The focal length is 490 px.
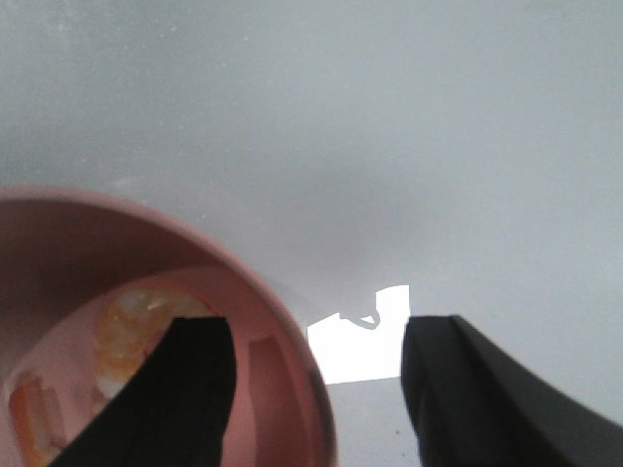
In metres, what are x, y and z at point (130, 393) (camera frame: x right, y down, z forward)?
(-0.031, 0.028, 0.085)

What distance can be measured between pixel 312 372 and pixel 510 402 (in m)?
0.097

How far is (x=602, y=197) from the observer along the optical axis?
0.179 meters

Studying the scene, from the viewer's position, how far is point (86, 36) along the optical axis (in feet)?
0.512

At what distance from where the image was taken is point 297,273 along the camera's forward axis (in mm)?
165

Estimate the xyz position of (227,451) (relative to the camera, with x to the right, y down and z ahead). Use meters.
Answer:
(-0.027, 0.070, 0.160)

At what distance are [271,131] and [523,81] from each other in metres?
0.091

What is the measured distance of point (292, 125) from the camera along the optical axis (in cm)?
16.2

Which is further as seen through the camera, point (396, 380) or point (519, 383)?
point (396, 380)

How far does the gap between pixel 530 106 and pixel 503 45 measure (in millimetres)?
24

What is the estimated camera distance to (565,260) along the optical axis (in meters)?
0.179

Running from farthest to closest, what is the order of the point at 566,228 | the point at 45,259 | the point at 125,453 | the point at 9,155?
the point at 566,228, the point at 9,155, the point at 45,259, the point at 125,453

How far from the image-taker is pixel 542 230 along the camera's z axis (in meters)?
0.177

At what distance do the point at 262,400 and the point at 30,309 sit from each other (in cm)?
7.4

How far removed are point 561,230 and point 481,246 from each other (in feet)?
0.101

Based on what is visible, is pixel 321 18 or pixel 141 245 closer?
pixel 141 245

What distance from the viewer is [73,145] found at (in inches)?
6.17

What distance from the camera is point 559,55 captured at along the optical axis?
17.2cm

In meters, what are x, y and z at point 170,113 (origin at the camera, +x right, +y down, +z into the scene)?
(-0.046, -0.039, 0.158)

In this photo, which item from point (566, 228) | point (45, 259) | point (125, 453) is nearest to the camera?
point (125, 453)

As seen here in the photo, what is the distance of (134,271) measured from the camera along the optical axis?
14.6cm

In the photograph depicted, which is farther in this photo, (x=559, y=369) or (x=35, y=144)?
(x=559, y=369)

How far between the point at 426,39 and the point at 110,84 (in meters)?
0.106
